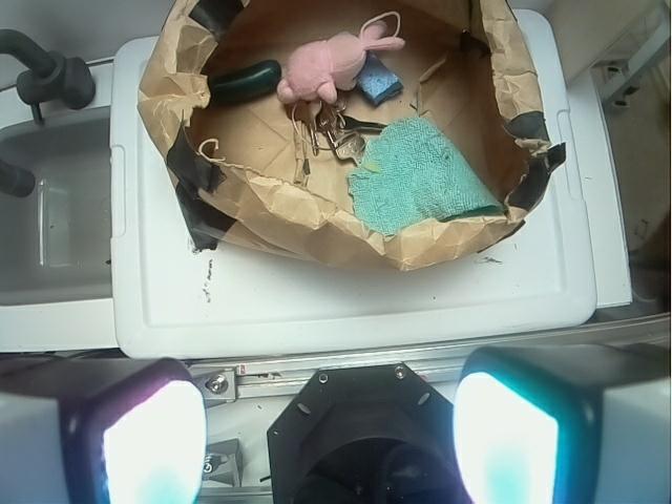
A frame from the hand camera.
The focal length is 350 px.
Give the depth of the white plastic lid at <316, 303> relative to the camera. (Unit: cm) Roughly 28.9 centimeters from the viewpoint.
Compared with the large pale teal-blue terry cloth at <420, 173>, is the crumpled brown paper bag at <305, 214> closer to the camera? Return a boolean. true
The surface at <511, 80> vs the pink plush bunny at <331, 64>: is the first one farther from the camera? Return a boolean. false
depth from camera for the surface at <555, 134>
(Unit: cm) It's about 28.8 centimeters away.
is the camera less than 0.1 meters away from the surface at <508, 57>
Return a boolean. false
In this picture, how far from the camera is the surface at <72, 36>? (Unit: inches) Estimated at 11.6 inches.
